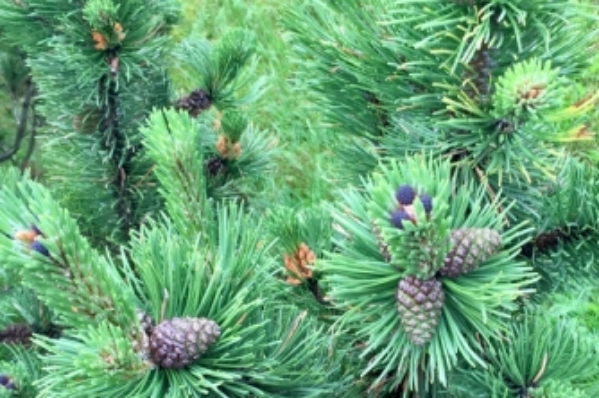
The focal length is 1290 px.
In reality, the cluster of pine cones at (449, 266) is 3 inches wide.
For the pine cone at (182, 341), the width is 1 inch.
